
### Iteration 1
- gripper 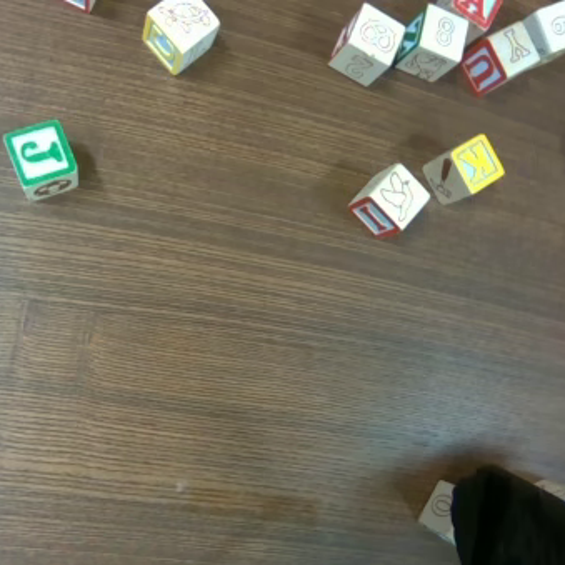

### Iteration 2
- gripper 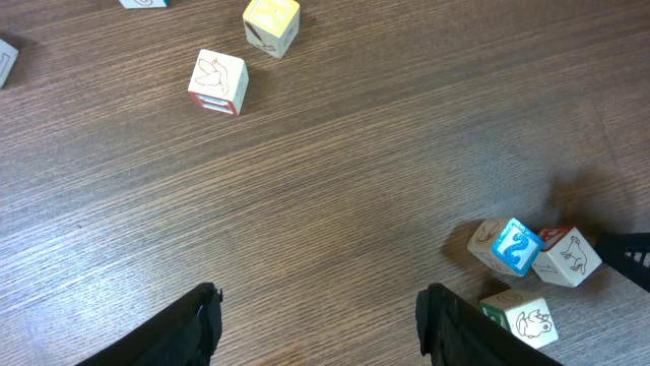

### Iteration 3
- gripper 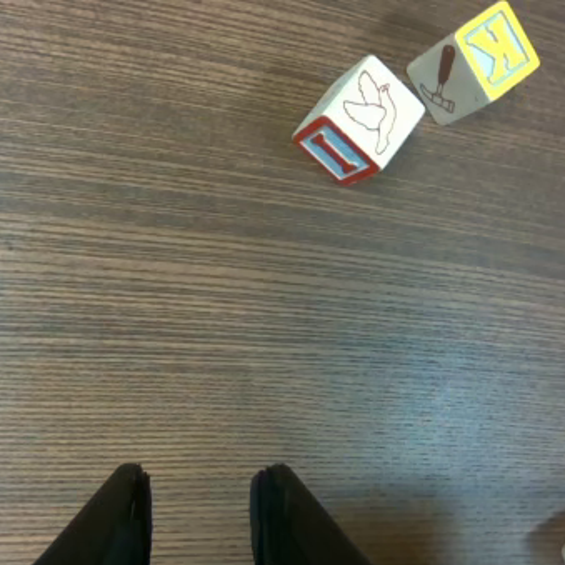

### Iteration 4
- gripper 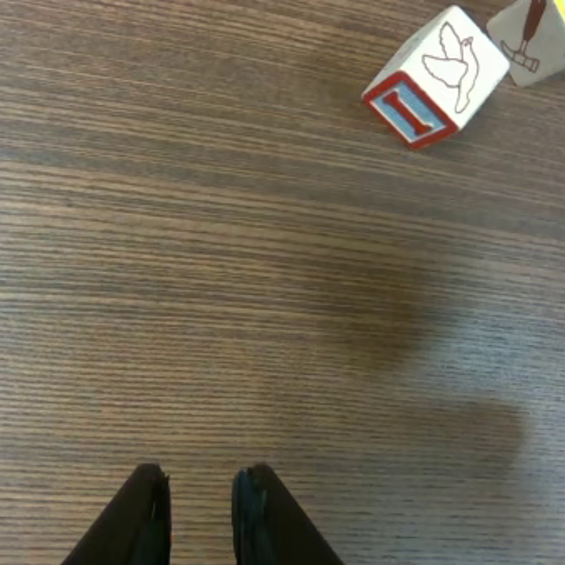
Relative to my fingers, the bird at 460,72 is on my right.
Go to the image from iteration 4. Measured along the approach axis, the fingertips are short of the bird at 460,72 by one hundred twenty-two millimetres.
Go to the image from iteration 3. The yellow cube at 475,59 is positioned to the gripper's right.
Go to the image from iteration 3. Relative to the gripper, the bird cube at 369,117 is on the right.
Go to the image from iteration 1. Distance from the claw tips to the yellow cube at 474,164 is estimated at three hundred twelve millimetres.
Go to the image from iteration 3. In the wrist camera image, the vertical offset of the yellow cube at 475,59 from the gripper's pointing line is sixty-five millimetres up.
